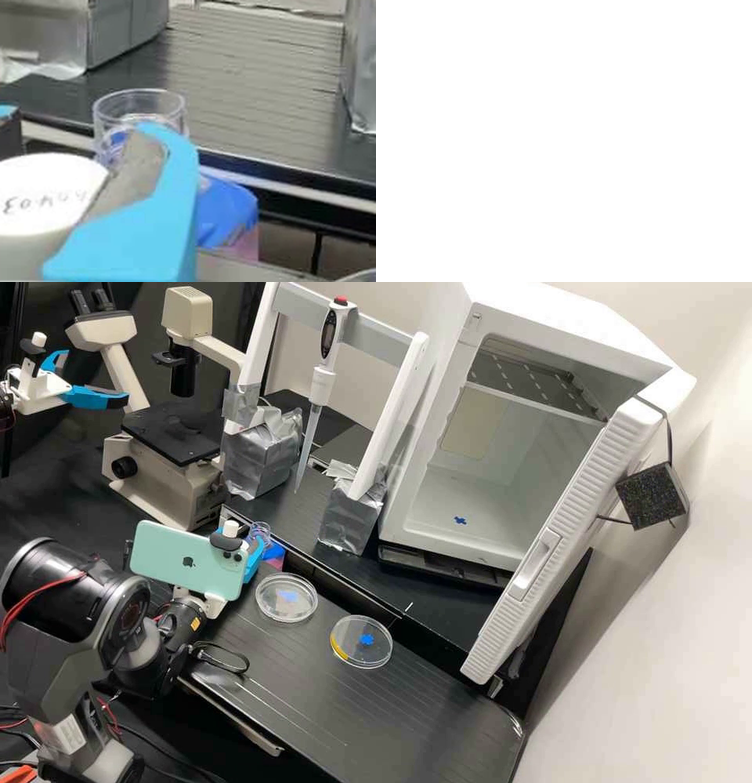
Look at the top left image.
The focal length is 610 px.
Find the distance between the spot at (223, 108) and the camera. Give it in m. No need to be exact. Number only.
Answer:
0.31
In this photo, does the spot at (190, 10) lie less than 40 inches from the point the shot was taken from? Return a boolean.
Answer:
true
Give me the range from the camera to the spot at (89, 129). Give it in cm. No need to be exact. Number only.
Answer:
28
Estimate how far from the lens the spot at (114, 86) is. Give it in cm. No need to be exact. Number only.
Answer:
33
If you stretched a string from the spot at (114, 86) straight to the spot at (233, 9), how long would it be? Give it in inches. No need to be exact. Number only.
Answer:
9
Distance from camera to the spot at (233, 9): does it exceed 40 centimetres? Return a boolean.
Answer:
true
